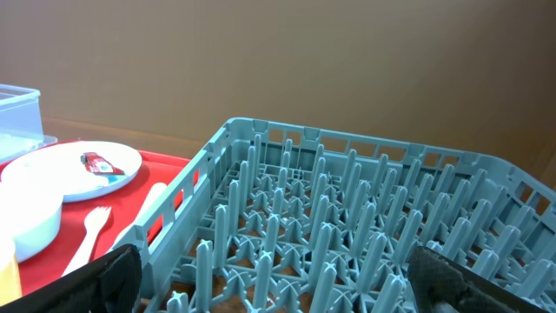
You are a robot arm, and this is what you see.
Compute the lateral displacement of the fork from the center of the fingertips.
a: right by 233 millimeters b: left by 233 millimeters
b
Which side would I find the red tray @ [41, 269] on relative to my fingers, left or right?
a: left b: right
a
Report the depth value at the fork.
a: 2863 millimeters b: 724 millimeters c: 364 millimeters d: 1440 millimeters
c
